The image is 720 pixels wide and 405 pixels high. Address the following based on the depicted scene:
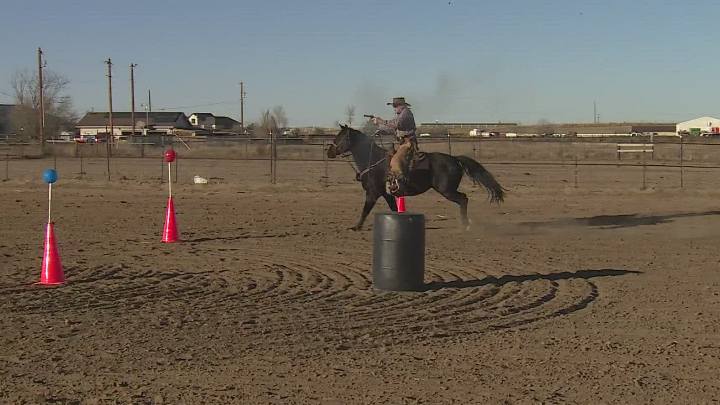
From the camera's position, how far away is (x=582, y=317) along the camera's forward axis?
25.8ft

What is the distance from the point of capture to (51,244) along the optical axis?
9.22 metres

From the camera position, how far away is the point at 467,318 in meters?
7.76

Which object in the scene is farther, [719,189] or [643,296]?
[719,189]

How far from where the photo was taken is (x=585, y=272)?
34.8ft

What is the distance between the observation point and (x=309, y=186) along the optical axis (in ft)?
85.9

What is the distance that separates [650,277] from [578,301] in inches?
79.8

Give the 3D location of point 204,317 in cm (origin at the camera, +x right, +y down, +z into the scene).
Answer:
(-150, 111, 771)

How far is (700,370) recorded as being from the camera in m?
6.02

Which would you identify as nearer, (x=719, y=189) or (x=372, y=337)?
(x=372, y=337)

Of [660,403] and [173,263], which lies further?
[173,263]

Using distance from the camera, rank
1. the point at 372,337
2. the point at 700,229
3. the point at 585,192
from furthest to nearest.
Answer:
the point at 585,192
the point at 700,229
the point at 372,337

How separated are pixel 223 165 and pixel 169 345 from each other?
34.6 meters

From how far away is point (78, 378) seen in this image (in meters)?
5.68

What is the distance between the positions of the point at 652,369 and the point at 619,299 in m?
2.81

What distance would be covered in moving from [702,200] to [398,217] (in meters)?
16.2

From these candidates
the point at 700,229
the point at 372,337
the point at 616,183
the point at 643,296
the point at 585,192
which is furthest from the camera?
the point at 616,183

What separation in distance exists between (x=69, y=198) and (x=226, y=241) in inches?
403

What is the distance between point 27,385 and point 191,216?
11988mm

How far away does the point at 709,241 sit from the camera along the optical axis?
45.0ft

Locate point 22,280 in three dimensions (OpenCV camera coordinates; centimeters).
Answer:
(-404, 93, 956)

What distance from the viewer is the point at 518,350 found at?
6.58m

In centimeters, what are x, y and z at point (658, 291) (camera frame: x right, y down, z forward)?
(347, 103, 922)
